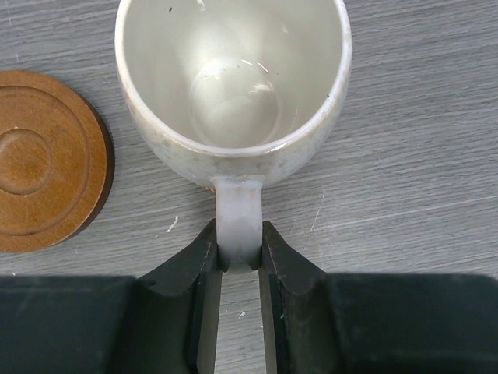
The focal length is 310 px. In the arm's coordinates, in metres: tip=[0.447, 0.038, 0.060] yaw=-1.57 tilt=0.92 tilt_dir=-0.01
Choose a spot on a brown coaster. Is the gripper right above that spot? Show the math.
Brown coaster: pixel (56, 146)
Where the gripper would land: (240, 227)
Error right in the image ≈ -0.112 m
Error up in the image ≈ 0.046 m
Image right, in the arm's axes = (cos(yaw), sin(yaw)) = (cos(-1.57), sin(-1.57)) = (0.001, -1.000)
Image up, in the arm's axes = (-sin(yaw), cos(yaw)) = (1.000, 0.001)
Move = error right × image right + error up × image up = -0.112 × (0.001, -1.000) + 0.046 × (1.000, 0.001) = (0.046, 0.112) m
New position = tip + move = (0.447, 0.038) + (0.046, 0.112) = (0.493, 0.150) m
Distance to move = √(0.046² + 0.112²) = 0.121 m
Lined up (within 0.02 m)? 0.121 ≥ 0.02, so no
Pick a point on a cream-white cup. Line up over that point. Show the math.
Cream-white cup: pixel (234, 85)
Where the gripper would land: (240, 227)
Error right in the image ≈ -0.003 m
Error up in the image ≈ 0.073 m
Image right, in the arm's axes = (cos(yaw), sin(yaw)) = (cos(-1.57), sin(-1.57)) = (0.001, -1.000)
Image up, in the arm's axes = (-sin(yaw), cos(yaw)) = (1.000, 0.001)
Move = error right × image right + error up × image up = -0.003 × (0.001, -1.000) + 0.073 × (1.000, 0.001) = (0.073, 0.003) m
New position = tip + move = (0.447, 0.038) + (0.073, 0.003) = (0.520, 0.041) m
Distance to move = √(0.073² + 0.003²) = 0.073 m
Already lined up (within 0.02 m)? 0.073 ≥ 0.02, so no
